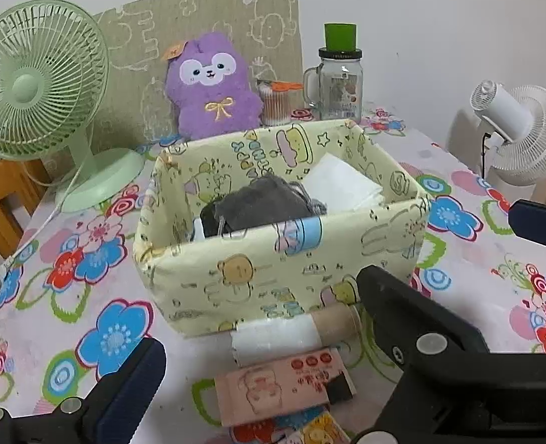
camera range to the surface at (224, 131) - 18.0 inches
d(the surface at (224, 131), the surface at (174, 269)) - 13.2 inches
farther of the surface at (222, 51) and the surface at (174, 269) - the surface at (222, 51)
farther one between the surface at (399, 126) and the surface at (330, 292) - the surface at (399, 126)
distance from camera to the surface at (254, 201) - 9.2 inches
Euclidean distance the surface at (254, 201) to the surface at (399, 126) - 16.3 inches
